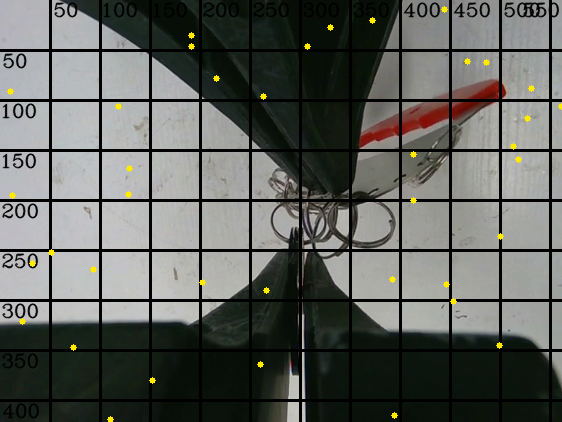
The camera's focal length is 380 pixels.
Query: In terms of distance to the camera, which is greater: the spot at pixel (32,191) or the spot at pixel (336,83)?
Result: The spot at pixel (32,191).
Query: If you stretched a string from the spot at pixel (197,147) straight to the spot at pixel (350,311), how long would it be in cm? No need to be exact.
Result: Around 23 centimeters.
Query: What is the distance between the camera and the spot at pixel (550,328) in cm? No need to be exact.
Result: Around 26 centimeters.
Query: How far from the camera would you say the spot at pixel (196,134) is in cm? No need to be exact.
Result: Around 29 centimeters.
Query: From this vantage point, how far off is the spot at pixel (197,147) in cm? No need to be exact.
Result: Around 29 centimeters.
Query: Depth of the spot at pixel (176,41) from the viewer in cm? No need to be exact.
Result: Around 9 centimeters.
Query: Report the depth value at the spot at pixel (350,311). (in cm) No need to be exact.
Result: Around 9 centimeters.
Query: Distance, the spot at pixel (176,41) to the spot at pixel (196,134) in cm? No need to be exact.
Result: Around 21 centimeters.
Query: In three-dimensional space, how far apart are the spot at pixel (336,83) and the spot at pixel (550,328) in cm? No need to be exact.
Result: Around 28 centimeters.
